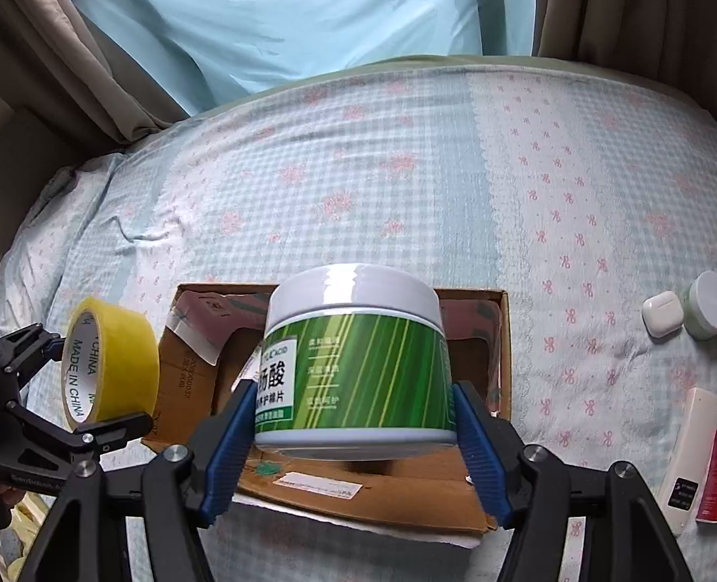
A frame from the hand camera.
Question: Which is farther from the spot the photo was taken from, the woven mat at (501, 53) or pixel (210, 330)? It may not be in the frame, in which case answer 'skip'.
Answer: skip

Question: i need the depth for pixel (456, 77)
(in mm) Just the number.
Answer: 494

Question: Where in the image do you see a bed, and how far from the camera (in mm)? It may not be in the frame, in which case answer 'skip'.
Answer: (407, 175), 425 millimeters

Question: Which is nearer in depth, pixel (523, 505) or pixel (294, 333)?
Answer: pixel (523, 505)

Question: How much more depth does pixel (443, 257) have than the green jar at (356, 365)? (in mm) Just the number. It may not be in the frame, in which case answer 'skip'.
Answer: 269

